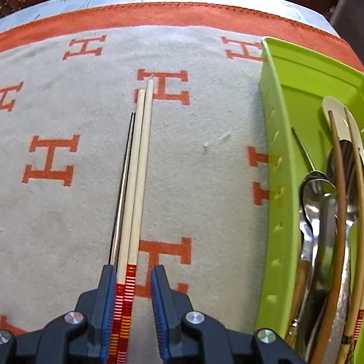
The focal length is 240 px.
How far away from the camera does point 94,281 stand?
13.4 centimetres

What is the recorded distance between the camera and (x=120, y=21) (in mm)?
247

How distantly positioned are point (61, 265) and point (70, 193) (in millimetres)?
52

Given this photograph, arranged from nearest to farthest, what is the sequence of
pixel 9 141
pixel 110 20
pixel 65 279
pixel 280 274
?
pixel 280 274
pixel 65 279
pixel 9 141
pixel 110 20

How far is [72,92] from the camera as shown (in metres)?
0.196

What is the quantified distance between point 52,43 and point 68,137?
0.167 m

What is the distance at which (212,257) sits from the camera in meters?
0.143

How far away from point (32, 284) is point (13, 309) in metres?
0.027

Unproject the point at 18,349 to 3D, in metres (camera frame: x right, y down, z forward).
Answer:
(-0.052, 0.055, 0.050)

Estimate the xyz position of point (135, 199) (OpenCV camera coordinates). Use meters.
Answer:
(-0.031, 0.012, 0.155)

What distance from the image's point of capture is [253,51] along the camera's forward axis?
224 mm

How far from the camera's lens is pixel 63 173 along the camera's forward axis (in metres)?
0.163

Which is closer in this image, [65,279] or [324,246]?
[324,246]

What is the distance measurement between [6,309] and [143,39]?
0.287 metres

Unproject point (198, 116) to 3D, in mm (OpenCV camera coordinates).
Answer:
(15, -51, 184)

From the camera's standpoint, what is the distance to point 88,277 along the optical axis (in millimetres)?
135

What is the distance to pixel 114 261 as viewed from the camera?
139 mm

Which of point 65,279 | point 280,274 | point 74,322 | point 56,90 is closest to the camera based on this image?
point 74,322

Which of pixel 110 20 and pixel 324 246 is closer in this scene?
pixel 324 246

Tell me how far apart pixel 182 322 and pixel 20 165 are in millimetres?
175

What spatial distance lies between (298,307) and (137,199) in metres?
0.127

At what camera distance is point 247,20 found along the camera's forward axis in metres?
0.255

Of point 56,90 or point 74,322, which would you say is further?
point 56,90
